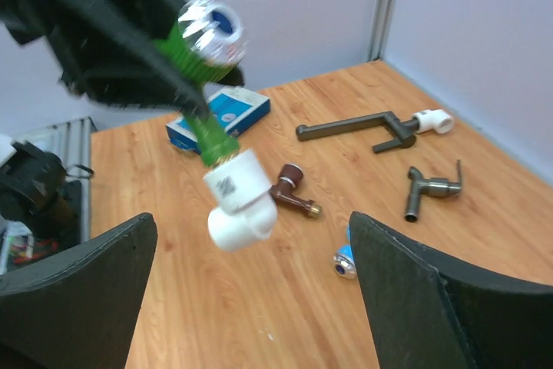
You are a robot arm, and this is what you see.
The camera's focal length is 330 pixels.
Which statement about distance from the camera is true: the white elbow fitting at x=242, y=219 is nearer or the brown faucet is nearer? the white elbow fitting is nearer
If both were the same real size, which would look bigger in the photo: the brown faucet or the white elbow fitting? the white elbow fitting
